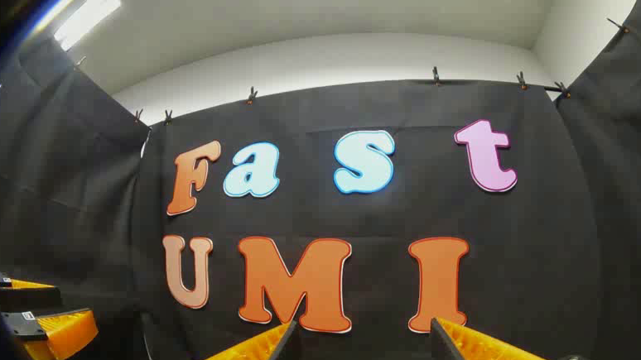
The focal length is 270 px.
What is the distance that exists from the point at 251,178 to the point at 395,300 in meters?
0.629

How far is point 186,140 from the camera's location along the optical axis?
3.484ft

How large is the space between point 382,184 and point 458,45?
2045 mm

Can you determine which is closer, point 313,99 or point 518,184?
point 518,184

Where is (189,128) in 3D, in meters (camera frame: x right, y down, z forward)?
(-0.605, -0.273, 1.089)

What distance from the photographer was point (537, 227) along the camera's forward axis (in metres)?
0.577

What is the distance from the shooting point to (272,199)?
2.737 feet

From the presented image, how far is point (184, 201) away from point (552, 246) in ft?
4.094

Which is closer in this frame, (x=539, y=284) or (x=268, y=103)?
(x=539, y=284)

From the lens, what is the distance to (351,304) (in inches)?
25.10

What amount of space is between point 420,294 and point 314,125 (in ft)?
2.340

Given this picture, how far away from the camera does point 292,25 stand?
1.988 meters

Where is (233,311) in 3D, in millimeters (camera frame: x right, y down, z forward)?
(-290, 454, 708)

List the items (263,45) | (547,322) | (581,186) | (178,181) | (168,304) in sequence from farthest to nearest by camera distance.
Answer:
(263,45)
(178,181)
(168,304)
(581,186)
(547,322)

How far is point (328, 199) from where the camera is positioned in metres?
0.788

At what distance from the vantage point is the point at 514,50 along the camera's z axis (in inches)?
70.16

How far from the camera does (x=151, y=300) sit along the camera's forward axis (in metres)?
0.739

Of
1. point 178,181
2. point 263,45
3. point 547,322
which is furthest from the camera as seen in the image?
point 263,45

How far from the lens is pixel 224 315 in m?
0.709

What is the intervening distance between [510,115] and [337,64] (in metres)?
1.445

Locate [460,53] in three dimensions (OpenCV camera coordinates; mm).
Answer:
(1135, -1284, 1807)

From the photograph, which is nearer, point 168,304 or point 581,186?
point 581,186

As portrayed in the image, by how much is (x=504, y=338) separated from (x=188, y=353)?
1.054 m
